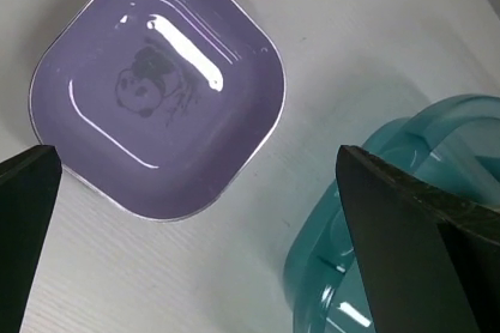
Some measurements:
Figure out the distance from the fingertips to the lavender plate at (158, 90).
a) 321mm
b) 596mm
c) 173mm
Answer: c
